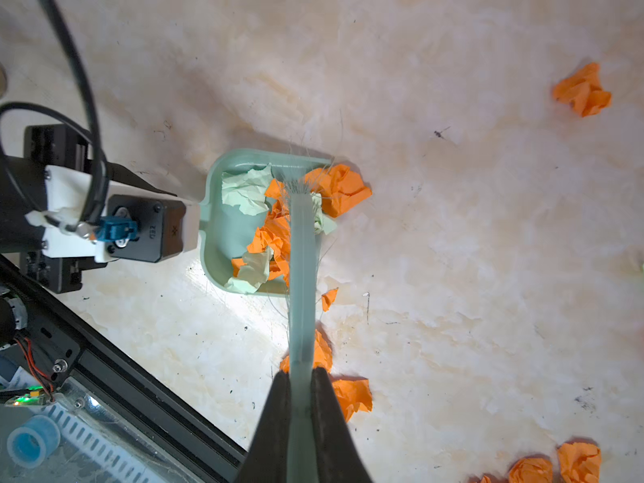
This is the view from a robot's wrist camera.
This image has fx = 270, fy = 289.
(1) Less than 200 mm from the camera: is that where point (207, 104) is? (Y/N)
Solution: N.
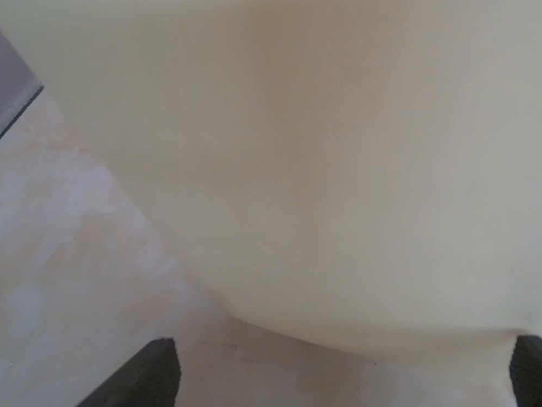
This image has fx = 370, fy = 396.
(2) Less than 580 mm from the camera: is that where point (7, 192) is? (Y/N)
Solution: Y.
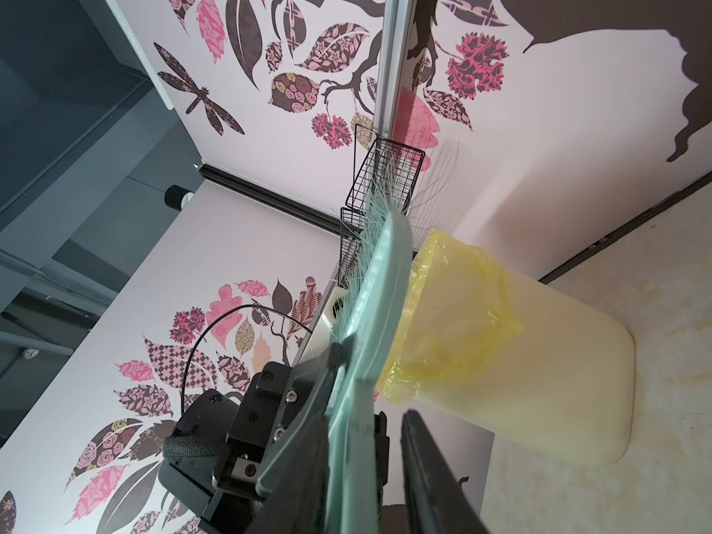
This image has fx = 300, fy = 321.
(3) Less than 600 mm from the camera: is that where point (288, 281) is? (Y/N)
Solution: N.
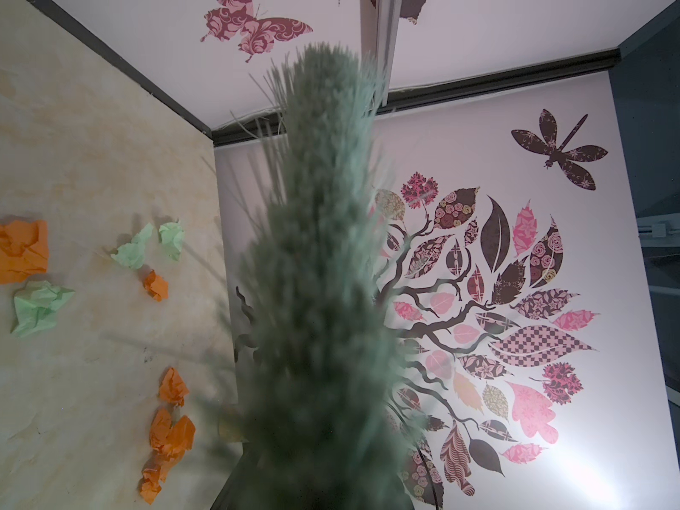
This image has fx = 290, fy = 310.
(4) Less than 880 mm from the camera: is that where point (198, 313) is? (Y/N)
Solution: Y.
